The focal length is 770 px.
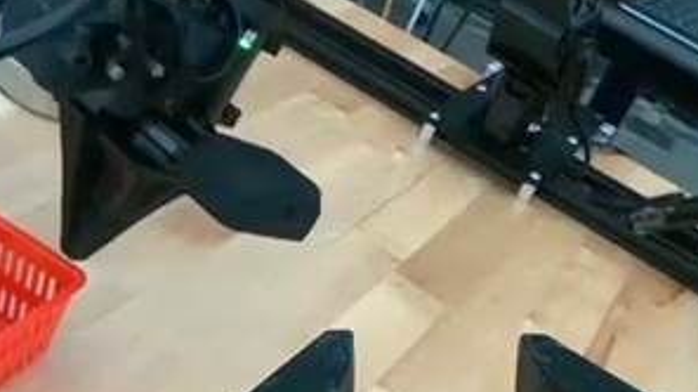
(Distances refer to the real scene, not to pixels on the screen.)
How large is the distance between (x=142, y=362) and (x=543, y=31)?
0.408m

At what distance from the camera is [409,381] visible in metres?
0.468

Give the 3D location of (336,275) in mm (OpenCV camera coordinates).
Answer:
(-9, 55, 528)

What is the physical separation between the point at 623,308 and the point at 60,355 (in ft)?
1.388

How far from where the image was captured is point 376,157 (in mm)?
672

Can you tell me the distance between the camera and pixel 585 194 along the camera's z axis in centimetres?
69.6

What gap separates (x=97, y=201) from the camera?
0.364m

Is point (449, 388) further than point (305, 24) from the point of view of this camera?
No

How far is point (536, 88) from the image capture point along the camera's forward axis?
0.674m

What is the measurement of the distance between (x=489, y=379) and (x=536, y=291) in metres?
0.117

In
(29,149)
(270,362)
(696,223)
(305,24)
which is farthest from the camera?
(305,24)

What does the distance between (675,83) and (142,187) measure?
2.774 feet

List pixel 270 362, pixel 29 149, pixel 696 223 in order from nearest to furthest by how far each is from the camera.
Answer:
pixel 270 362
pixel 29 149
pixel 696 223

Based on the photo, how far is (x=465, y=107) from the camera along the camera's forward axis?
2.420 ft

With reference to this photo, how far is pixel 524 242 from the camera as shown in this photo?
0.636 m

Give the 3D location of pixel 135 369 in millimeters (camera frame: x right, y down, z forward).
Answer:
(-116, 95, 413)

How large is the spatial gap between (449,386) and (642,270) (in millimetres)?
271

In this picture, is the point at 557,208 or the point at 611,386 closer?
the point at 611,386

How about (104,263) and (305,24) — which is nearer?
(104,263)

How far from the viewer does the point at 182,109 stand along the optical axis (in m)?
0.325

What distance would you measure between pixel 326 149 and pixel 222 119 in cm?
31.5

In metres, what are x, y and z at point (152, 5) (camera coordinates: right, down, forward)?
(-0.076, -0.073, 0.299)

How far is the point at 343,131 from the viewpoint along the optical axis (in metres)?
0.688
